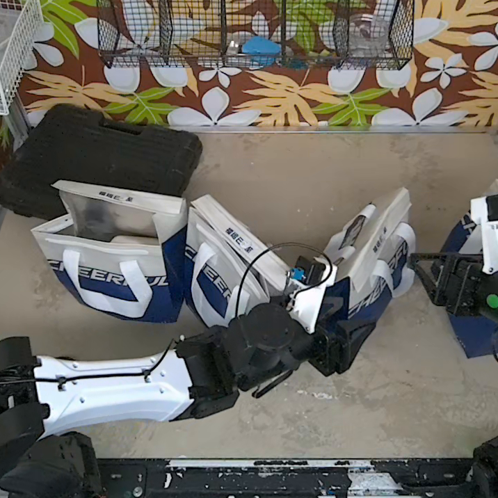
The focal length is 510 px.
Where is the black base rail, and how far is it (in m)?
(389, 488), 0.773 m
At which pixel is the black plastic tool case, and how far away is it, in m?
(69, 145), 1.122 m
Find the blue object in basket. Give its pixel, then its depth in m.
(260, 49), 0.961 m
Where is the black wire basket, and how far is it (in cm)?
(195, 12), 99.6 cm
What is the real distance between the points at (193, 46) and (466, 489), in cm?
94.1
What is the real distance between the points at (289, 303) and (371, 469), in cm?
34.6
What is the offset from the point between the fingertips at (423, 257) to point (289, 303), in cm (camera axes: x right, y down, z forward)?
-18.1, 5.5, -2.5
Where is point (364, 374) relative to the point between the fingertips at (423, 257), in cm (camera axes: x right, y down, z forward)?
-3.1, 22.9, 19.2
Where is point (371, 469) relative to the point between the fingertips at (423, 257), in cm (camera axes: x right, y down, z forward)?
-4.3, 34.4, 10.6
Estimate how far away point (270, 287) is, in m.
0.673
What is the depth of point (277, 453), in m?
0.794
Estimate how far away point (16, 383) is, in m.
0.479
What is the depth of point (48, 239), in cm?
74.1
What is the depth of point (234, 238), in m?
0.722
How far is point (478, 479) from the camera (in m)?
0.681
